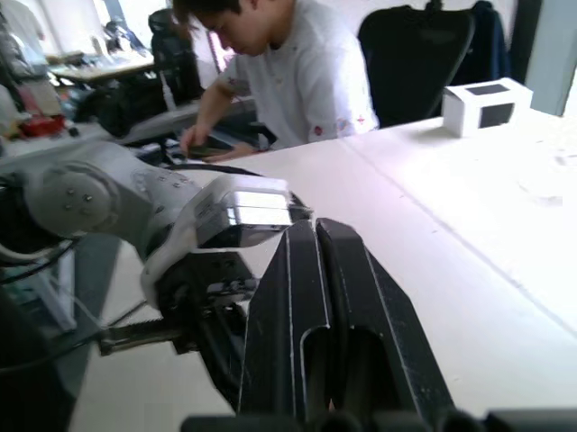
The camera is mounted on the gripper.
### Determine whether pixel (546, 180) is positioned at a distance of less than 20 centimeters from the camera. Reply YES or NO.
NO

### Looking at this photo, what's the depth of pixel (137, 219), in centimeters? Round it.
24 centimeters

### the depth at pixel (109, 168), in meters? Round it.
0.23 meters

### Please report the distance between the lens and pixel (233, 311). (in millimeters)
191 millimeters

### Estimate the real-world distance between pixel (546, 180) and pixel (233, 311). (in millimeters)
444 millimeters

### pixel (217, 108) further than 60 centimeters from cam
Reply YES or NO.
YES

